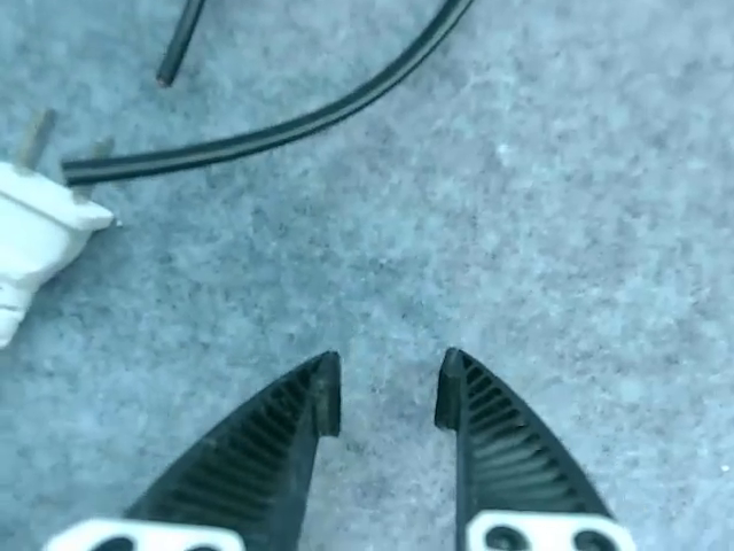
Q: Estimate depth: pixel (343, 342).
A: Roughly 123 mm from the viewpoint.
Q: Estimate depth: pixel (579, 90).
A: Roughly 119 mm from the viewpoint.
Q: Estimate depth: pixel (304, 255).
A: Roughly 119 mm from the viewpoint.
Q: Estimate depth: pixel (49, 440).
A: Roughly 120 mm from the viewpoint.
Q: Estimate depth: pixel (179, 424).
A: Roughly 122 mm from the viewpoint.
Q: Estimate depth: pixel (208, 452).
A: Roughly 90 mm from the viewpoint.
